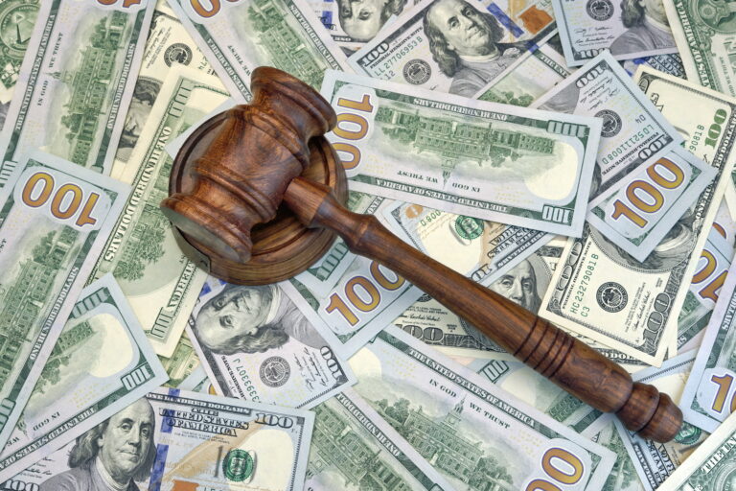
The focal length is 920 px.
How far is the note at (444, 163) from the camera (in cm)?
50.1
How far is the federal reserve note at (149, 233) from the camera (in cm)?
49.9
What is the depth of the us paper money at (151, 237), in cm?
49.9
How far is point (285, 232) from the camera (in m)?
0.479
